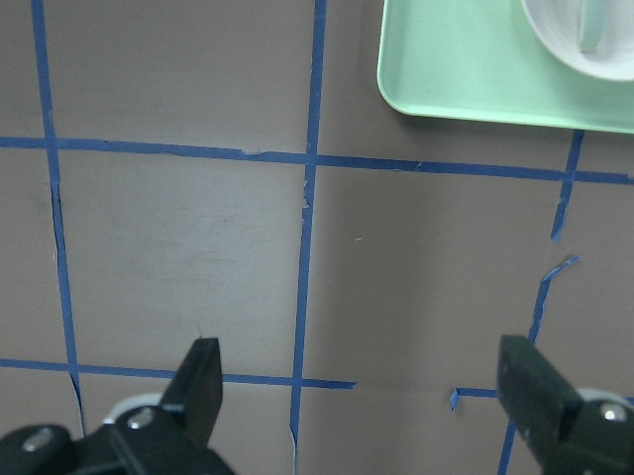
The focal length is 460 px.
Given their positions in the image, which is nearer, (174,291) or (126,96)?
(126,96)

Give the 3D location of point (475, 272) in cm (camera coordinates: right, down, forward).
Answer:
(14.8, 3.6, 45.3)

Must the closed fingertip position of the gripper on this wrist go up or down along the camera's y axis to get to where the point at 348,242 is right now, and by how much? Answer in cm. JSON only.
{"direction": "up", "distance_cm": 3.2}

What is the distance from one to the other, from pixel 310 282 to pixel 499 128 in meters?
0.226

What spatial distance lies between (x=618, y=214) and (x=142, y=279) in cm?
46.2

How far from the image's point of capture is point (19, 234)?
44.4cm

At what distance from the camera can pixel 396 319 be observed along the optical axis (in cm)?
46.8

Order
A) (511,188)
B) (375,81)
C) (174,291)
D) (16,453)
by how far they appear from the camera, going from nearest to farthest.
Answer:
1. (16,453)
2. (375,81)
3. (511,188)
4. (174,291)

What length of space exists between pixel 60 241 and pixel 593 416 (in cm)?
46.8

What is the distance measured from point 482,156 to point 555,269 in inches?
5.37

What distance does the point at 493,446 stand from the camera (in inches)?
20.16

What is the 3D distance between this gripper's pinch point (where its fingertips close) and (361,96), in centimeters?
29.5

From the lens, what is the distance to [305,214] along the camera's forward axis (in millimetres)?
437

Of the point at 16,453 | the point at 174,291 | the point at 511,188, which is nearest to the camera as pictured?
the point at 16,453

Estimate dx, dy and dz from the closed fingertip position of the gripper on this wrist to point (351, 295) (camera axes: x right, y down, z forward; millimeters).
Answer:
(14, 21, 302)

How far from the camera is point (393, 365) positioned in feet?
1.585

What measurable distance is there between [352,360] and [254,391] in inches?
4.34

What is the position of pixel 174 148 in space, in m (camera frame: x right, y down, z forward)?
(-0.136, -0.079, 0.420)

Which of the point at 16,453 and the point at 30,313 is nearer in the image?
the point at 16,453

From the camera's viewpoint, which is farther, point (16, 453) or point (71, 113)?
point (71, 113)

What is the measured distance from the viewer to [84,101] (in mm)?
408

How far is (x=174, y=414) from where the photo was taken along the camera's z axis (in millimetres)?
108

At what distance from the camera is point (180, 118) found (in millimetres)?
412

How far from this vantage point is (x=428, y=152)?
1.378ft

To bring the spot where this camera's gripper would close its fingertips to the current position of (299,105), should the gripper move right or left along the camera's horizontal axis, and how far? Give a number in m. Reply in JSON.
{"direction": "left", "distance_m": 0.034}

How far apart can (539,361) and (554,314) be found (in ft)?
1.267

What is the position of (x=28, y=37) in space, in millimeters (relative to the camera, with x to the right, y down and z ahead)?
(-254, -170, 393)
